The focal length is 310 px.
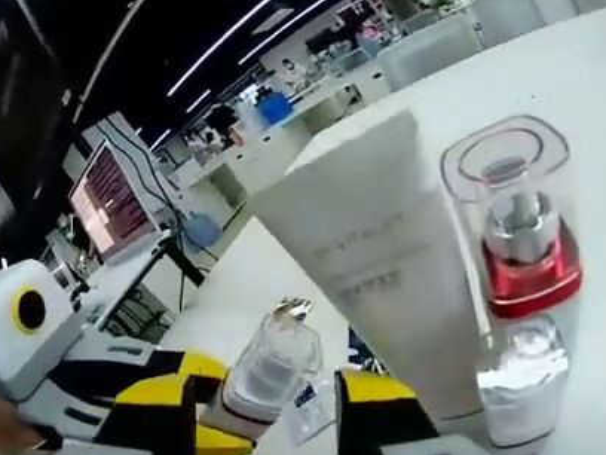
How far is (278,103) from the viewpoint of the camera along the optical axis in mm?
2785

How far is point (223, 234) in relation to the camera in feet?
11.810

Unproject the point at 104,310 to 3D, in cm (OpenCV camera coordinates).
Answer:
(-34.0, 14.4, 44.9)

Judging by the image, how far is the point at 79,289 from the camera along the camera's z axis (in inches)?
46.08

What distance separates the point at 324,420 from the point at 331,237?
0.626 ft

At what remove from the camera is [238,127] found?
290.7 centimetres

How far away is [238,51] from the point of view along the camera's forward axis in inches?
183.69

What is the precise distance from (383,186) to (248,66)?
5570mm

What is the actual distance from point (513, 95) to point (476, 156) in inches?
21.50

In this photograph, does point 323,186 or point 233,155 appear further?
point 233,155

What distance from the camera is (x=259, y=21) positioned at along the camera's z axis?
4360 mm

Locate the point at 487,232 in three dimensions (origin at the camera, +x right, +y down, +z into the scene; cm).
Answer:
(5.5, 0.1, 8.1)

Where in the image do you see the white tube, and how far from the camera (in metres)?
(382,268), 0.096 metres

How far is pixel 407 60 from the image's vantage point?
108.8cm

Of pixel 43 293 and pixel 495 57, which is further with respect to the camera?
pixel 495 57

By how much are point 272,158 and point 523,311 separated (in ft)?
9.206

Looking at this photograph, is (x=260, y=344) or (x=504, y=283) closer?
(x=504, y=283)

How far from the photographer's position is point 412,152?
0.078 meters
